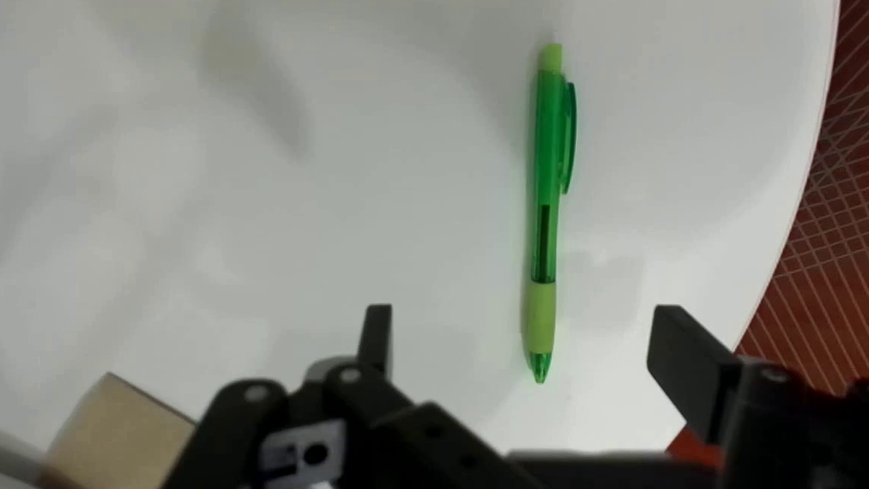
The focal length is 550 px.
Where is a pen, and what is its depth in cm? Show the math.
Pixel: (548, 160)
Edge pixels: (541, 383), (557, 43)
Size in pixels = sqrt((557 - 541)^2 + (383 - 43)^2) = 340 px
Physical size ≈ 14.0 cm
Distance = focal length * physical size / size in pixels = 550 * 14.0 / 340 = 22.6 cm
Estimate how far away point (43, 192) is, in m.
0.217
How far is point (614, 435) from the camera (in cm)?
26.2
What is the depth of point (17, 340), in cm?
24.0
